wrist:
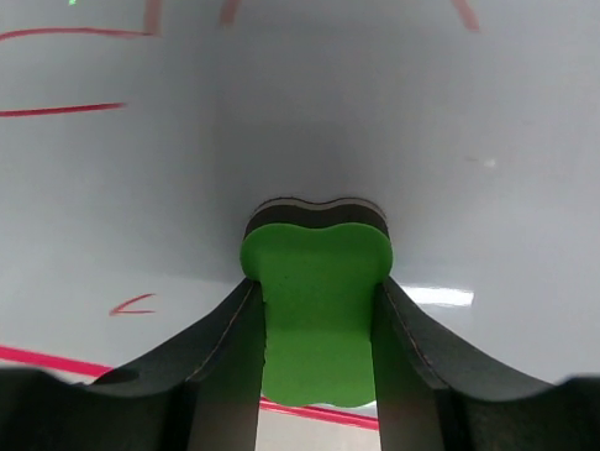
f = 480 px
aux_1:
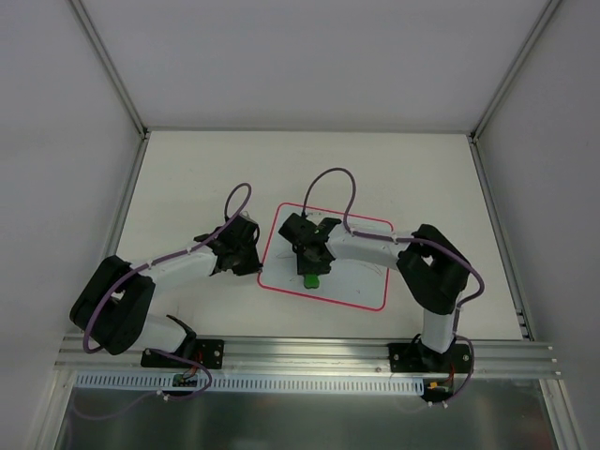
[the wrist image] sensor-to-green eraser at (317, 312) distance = 14 cm
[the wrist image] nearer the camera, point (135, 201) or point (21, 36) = Point (21, 36)
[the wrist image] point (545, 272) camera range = 15 cm
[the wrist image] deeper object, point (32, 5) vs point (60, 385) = Point (32, 5)
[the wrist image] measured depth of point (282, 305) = 14 cm
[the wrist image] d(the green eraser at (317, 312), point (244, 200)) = 4 cm
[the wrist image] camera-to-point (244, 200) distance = 14 cm
